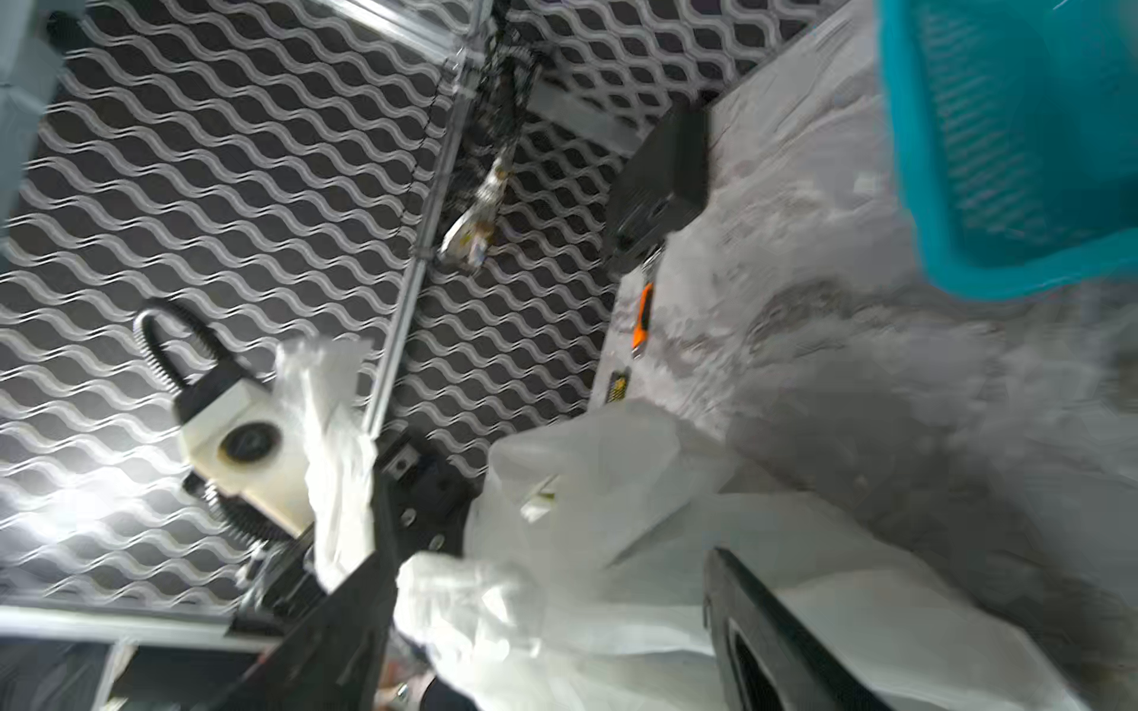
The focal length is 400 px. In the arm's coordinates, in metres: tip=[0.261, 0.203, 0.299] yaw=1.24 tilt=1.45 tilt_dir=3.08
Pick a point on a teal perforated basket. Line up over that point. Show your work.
Teal perforated basket: at (1009, 77)
Spot straight below the gripper: (1005, 660)
Error right in the picture ≈ 0.165 m
Error up in the picture ≈ 0.274 m
Picture right, in the arm's axes = (cos(yaw), sin(yaw)) = (cos(1.24), sin(1.24)) = (0.325, 0.946)
Picture up, in the arm's axes = (-sin(yaw), cos(yaw)) = (-0.946, 0.325)
Move = error right × picture right + error up × picture up = 0.165 × (0.325, 0.946) + 0.274 × (-0.946, 0.325) = (-0.206, 0.245) m
New position = tip + move = (0.261, 0.203) + (-0.206, 0.245) = (0.055, 0.448) m
Distance to move = √((-0.206)² + 0.245²) = 0.320 m
Lined up already (within 0.02 m)? 0.320 ≥ 0.02, so no
